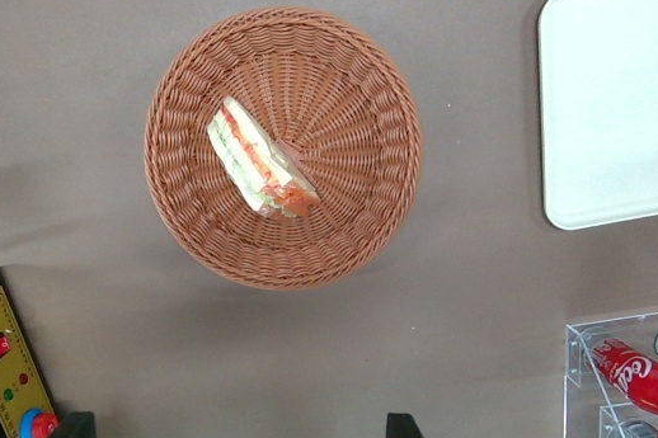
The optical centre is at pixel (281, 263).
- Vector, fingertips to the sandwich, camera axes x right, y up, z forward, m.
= -0.009, 0.145, 0.306
